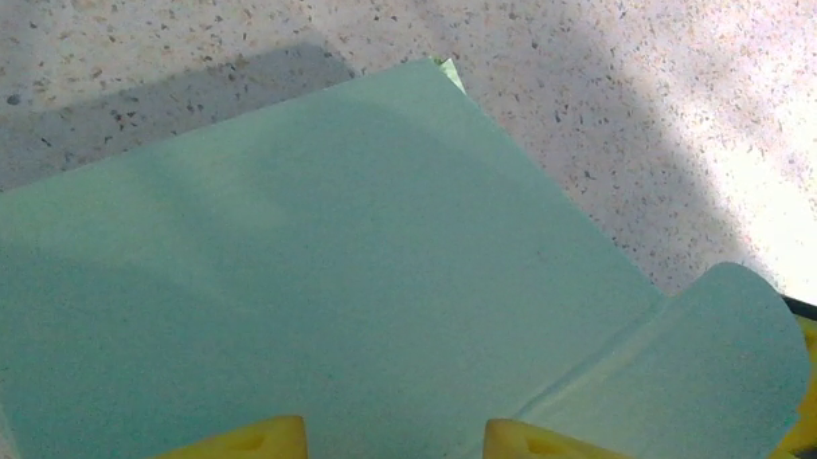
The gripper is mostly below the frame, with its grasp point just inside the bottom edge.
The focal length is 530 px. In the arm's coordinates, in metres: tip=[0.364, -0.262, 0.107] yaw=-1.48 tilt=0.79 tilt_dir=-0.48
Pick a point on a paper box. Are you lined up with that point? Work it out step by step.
Paper box: at (308, 270)
Spot straight below the gripper: (368, 436)
Gap right in the image: about -0.007 m
Gap up in the image: about 0.035 m
Image right, in the arm's axes = (cos(yaw), sin(yaw)) = (cos(-1.48), sin(-1.48)) = (0.091, -0.996)
Image up, in the arm's axes = (-sin(yaw), cos(yaw)) = (0.996, 0.091)
Move = gap right * image right + gap up * image up = -0.007 * (0.091, -0.996) + 0.035 * (0.996, 0.091) = (0.034, 0.010) m
New position = tip + move = (0.364, -0.262) + (0.034, 0.010) = (0.398, -0.252) m
Length of the move = sqrt(0.034^2 + 0.010^2) = 0.035 m
Lined up (within 0.02 m)? 0.035 >= 0.02, so no
